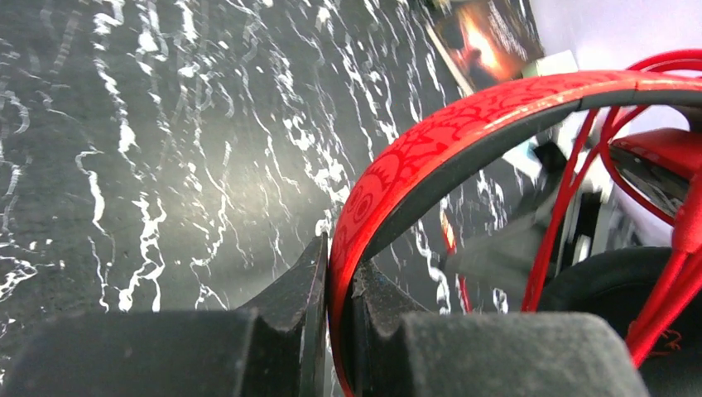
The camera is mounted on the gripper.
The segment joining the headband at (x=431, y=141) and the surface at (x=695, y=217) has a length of three inches.
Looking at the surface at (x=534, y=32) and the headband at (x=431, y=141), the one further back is the surface at (x=534, y=32).
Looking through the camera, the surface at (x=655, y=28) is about twenty-two inches away.
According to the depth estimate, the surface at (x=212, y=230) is fifteen inches from the camera.
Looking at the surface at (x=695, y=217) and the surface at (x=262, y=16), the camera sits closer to the surface at (x=695, y=217).
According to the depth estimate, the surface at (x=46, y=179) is thirteen inches from the camera.
